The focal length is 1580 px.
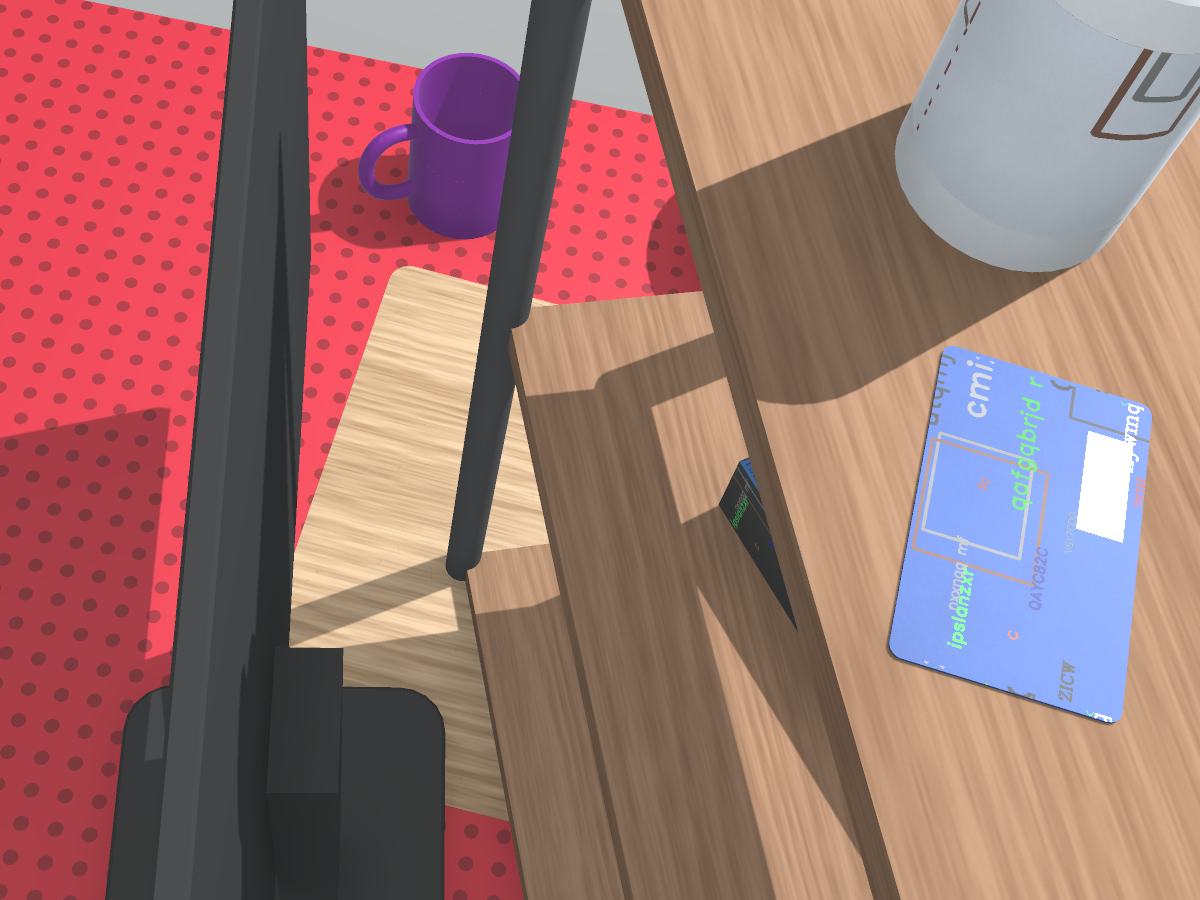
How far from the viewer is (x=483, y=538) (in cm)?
87.4

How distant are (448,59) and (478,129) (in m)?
0.071

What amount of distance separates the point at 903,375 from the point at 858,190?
0.184 ft

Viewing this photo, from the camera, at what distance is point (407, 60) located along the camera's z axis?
4.578ft

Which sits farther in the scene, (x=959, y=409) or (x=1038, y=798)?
(x=959, y=409)

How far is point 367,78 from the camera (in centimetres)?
107.9

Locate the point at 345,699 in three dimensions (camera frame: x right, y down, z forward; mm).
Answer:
(-138, 136, 860)

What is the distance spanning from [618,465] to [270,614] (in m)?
0.160

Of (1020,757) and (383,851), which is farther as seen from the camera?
(383,851)

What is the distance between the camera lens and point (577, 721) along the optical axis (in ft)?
2.846

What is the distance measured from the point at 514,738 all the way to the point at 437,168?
35.2cm

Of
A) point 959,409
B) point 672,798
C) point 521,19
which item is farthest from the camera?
point 521,19

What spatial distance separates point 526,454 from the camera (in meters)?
0.959

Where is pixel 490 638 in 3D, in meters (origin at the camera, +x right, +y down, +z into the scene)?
(-0.061, 0.105, 0.883)

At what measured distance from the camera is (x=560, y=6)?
0.510m

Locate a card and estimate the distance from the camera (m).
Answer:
[1025,536], 0.368 m

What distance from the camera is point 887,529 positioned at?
14.34 inches

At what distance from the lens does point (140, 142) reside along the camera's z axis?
102.6 centimetres
